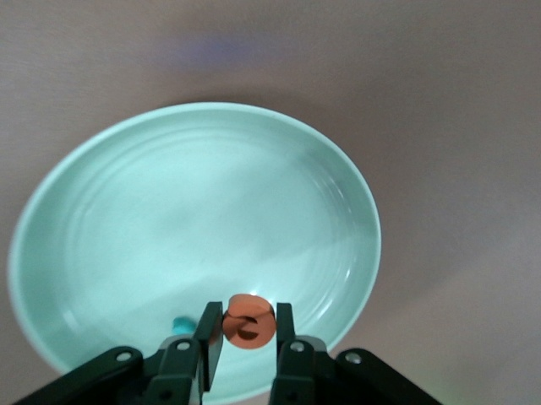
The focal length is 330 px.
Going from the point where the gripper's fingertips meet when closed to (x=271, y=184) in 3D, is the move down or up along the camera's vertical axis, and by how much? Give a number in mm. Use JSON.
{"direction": "up", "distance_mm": 71}

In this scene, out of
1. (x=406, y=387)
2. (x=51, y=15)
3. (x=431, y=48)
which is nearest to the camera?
(x=406, y=387)

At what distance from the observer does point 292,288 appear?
0.222m

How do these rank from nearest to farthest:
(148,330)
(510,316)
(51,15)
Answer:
(51,15)
(148,330)
(510,316)

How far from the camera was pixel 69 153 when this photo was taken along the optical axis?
0.161 m

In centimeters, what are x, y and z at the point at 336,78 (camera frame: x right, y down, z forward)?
(3.5, -6.8, 17.8)

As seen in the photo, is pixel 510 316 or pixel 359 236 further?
pixel 510 316

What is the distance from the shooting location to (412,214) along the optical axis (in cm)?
22.9

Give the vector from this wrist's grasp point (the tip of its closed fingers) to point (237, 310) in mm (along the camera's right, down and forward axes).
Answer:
(-4, -14, -23)

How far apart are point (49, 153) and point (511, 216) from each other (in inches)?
12.33

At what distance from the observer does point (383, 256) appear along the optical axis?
23.7cm

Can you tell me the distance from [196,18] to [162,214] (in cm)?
10.0

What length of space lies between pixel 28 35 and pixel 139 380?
0.483 ft

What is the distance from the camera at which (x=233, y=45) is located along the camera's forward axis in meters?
0.159

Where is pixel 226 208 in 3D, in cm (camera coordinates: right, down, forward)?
(-2.7, 0.3, 18.7)

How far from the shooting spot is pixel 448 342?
299 millimetres

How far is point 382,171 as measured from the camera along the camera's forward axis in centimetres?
20.9

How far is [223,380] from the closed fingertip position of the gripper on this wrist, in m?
0.095

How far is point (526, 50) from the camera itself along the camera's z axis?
7.83 inches

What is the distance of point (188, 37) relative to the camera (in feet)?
0.503

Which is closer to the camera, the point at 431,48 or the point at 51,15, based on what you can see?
the point at 51,15

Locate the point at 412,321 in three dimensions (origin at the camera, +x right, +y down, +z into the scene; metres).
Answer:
(0.118, 0.100, 0.275)

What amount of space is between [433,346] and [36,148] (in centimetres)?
33.5

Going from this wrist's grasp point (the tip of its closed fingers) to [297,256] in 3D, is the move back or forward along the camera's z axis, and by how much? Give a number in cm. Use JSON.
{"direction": "forward", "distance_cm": 4.9}

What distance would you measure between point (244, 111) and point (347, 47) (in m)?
0.070

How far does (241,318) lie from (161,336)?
0.323ft

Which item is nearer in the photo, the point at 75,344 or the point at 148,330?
the point at 75,344
